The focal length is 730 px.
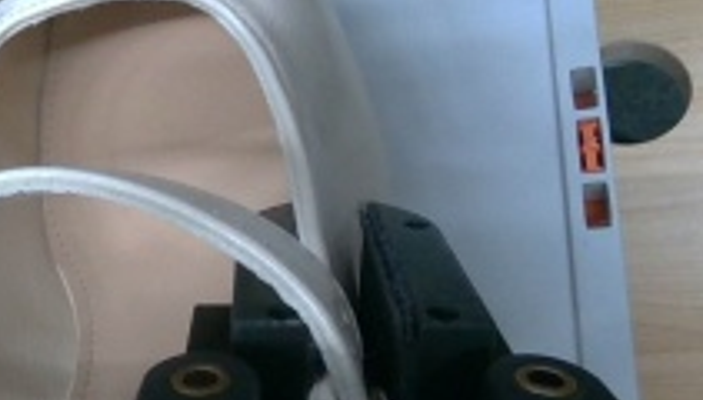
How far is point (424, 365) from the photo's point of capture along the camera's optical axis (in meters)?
0.079

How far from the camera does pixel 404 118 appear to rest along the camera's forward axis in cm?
17.9

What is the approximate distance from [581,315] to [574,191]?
1.02 inches

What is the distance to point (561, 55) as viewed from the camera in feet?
0.555

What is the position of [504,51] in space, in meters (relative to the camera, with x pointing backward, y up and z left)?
(-0.175, 0.034, -0.035)

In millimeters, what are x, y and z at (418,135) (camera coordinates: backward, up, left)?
(-176, 15, -15)

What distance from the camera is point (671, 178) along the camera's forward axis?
32.4cm

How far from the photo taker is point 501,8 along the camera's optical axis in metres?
0.179

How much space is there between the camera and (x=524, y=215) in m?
0.161

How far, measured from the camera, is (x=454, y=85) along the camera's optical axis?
177 millimetres

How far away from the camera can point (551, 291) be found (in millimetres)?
154

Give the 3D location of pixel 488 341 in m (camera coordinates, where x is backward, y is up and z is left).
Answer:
(-0.080, -0.015, -0.014)

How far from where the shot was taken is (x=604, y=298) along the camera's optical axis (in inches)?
5.91

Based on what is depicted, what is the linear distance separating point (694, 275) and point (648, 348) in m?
0.035
